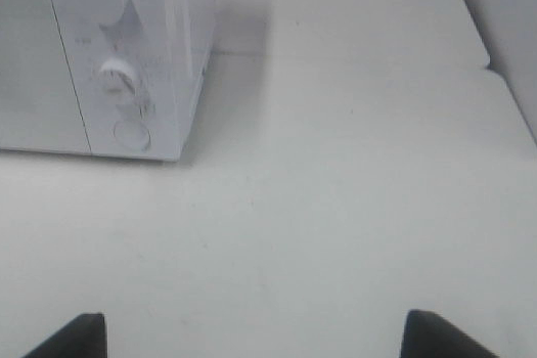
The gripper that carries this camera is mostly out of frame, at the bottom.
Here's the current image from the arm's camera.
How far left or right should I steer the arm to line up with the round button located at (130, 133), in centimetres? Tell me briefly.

About 11.5 centimeters left.

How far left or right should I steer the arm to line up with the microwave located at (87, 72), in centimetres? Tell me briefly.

For the microwave: 14.3 centimeters left.

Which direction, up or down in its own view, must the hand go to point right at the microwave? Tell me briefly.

I'd say up.

